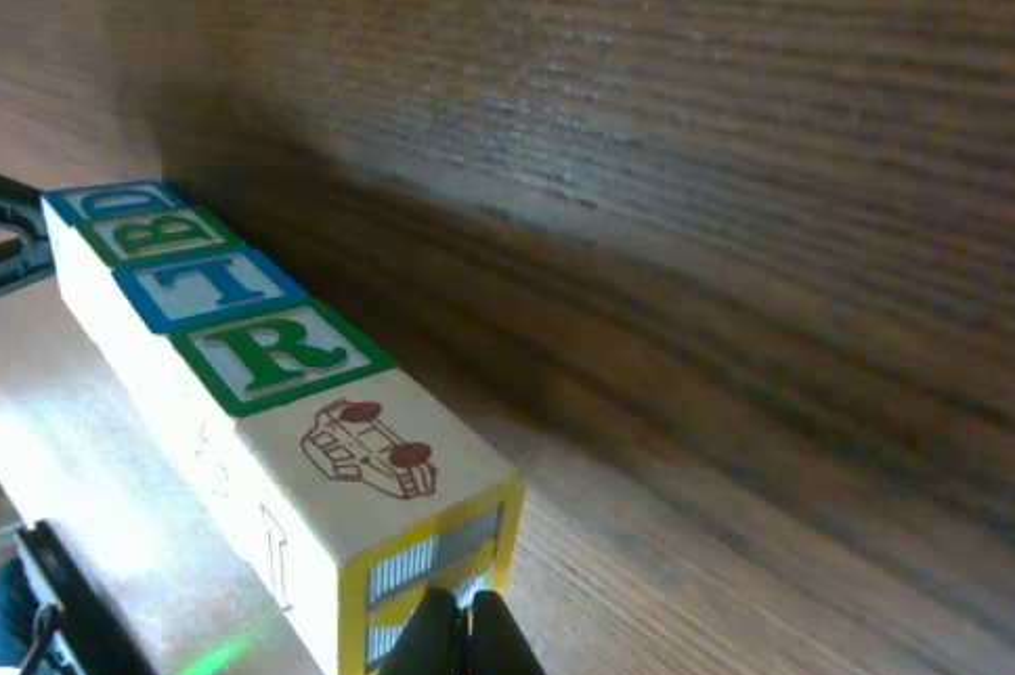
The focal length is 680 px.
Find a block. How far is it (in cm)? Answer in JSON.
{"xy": [363, 499], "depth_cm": 8.8}
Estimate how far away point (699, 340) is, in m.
0.089
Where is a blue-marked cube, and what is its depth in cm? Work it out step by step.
Pixel: (185, 292)
Edges: (134, 302), (284, 274)
Size in pixels = sqrt((284 - 134)**2 + (302 - 274)**2) = 153 px
True size ~ 2.9 cm
Depth = focal length * true size / size in pixels = 680 * 2.9 / 153 = 12.9 cm
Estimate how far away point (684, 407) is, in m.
0.094
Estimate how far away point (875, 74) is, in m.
0.067
